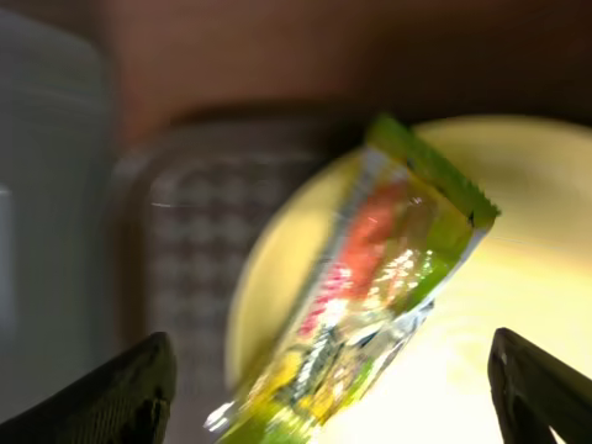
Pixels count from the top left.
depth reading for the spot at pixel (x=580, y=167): 0.126 m
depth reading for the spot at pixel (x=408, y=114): 0.162 m
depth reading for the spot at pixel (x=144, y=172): 0.203 m
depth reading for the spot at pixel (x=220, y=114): 0.191 m
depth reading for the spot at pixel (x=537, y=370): 0.072 m
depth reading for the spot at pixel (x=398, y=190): 0.137 m
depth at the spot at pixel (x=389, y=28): 0.163 m
